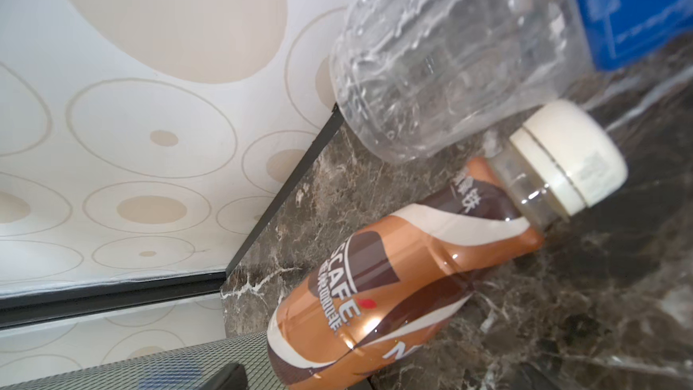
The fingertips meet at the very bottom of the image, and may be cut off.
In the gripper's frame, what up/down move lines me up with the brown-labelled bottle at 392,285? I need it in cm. 2.4 centimetres up
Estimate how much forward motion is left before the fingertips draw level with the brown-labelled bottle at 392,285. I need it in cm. 1.9 centimetres
